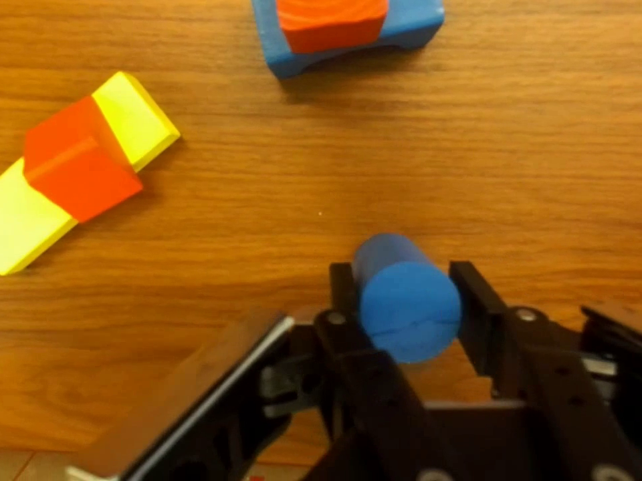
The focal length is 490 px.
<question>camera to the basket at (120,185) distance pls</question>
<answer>No basket in this image.</answer>
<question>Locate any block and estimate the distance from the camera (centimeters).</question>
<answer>(410,310), 14.4 centimetres</answer>
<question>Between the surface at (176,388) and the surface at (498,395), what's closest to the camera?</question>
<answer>The surface at (176,388).</answer>
